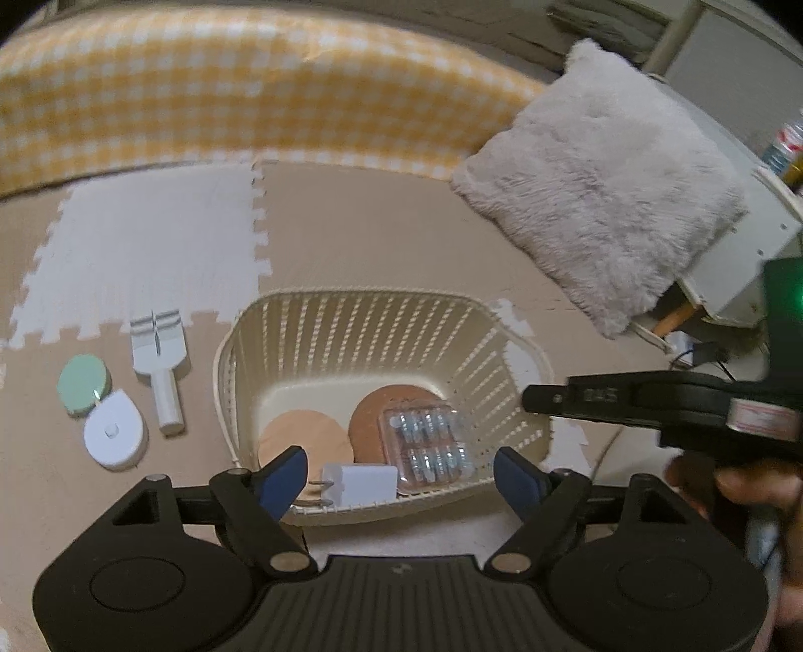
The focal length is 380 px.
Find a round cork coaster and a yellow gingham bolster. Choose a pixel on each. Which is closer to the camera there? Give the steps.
Round cork coaster: at (313, 431), depth ~ 26.0 cm
Yellow gingham bolster: at (450, 98), depth ~ 43.4 cm
Comparison: 26.0 < 43.4
Closer: round cork coaster
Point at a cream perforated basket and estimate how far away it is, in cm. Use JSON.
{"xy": [319, 349], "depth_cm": 27.9}
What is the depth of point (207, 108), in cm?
34.5
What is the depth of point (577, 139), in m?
0.405
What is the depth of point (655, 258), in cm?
40.6
